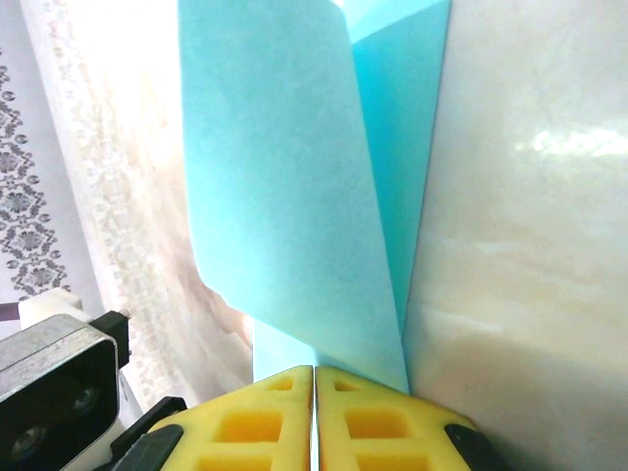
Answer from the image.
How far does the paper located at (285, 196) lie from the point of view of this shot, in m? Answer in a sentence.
The distance between the lens and the paper located at (285, 196) is 0.066 m.
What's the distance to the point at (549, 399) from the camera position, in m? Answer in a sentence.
The point at (549, 399) is at a depth of 0.053 m.
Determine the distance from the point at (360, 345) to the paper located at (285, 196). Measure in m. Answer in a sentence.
Between the point at (360, 345) and the paper located at (285, 196), the distance is 0.034 m.
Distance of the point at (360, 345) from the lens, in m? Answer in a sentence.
The depth at the point at (360, 345) is 0.077 m.
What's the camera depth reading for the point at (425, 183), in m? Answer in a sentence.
Along the camera's viewing axis, the point at (425, 183) is 0.060 m out.
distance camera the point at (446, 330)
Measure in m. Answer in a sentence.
From the look of it, the point at (446, 330) is 0.064 m from the camera.
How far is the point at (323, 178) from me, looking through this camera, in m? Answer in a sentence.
The depth of the point at (323, 178) is 0.064 m.
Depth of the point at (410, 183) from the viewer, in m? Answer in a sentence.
Looking through the camera, the point at (410, 183) is about 0.062 m away.
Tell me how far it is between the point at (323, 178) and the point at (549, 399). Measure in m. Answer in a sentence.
The distance separating the point at (323, 178) and the point at (549, 399) is roughly 0.046 m.
